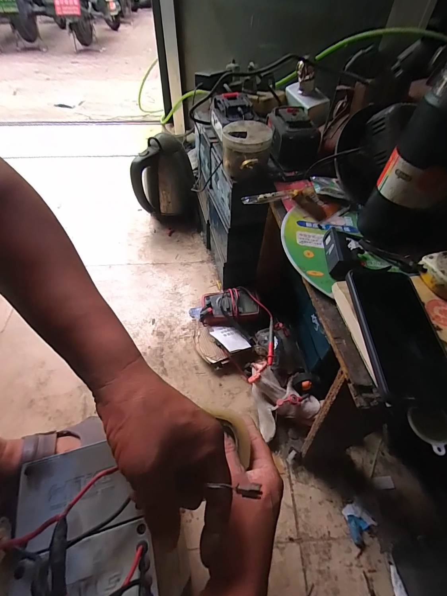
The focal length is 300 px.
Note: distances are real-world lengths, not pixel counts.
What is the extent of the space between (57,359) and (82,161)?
2.845 ft

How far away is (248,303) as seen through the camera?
670 millimetres

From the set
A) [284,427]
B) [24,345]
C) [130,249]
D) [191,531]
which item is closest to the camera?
[191,531]

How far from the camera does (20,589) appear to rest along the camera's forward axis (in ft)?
0.771

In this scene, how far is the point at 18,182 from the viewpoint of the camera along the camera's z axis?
269 mm

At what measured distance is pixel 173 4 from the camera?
0.991 metres

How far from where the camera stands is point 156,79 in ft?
6.681

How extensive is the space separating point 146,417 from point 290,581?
1.369 feet

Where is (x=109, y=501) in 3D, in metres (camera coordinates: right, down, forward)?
(-0.104, 0.185, 0.271)

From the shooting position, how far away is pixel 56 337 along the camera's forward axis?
25.3cm

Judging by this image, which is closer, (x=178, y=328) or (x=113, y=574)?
(x=113, y=574)

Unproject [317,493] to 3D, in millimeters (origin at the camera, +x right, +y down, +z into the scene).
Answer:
(158, 327, 497)

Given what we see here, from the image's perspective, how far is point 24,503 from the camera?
267 millimetres

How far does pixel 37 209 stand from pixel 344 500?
1.964 ft

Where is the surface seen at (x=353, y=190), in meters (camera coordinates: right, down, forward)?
(0.214, -0.177, 0.489)

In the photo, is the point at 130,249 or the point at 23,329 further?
the point at 130,249

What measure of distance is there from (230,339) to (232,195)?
0.288 m

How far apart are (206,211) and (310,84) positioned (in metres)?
0.357

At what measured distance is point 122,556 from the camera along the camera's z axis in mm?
249

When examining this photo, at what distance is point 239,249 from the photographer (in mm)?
645

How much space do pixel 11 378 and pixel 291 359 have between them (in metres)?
0.584

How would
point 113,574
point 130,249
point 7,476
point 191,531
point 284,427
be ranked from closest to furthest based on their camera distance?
point 113,574, point 7,476, point 191,531, point 284,427, point 130,249

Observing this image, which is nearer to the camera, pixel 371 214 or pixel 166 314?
pixel 371 214
